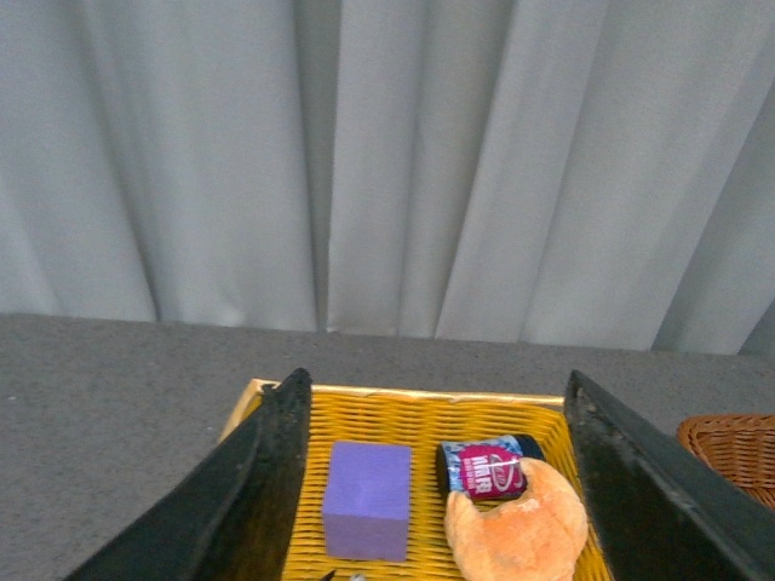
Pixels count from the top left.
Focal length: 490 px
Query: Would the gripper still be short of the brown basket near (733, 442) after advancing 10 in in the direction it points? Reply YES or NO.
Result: NO
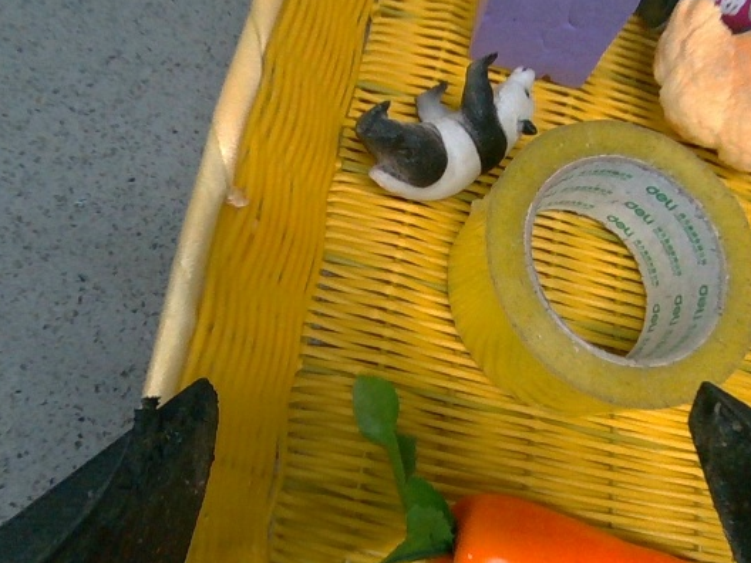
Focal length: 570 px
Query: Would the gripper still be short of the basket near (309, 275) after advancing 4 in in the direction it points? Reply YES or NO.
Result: YES
